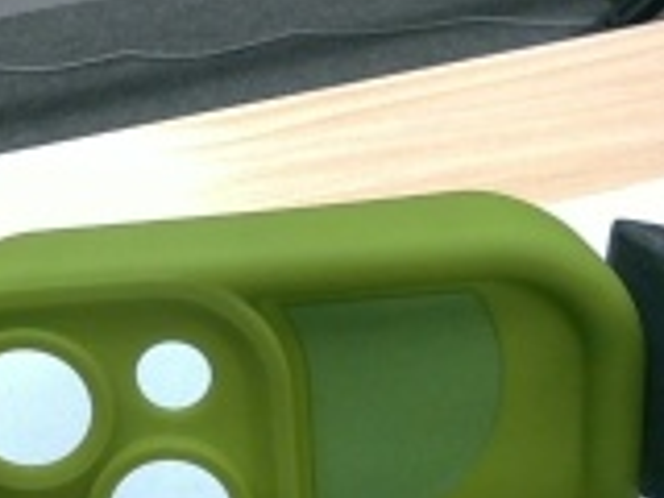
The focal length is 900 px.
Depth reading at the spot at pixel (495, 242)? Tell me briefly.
Depth: 3.2 inches.

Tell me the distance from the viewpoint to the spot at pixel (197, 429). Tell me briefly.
Close to 3.1 inches.

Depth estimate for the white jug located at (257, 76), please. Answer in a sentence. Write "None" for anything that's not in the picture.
None

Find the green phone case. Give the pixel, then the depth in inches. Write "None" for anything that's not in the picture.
(275, 475), 3.2 inches

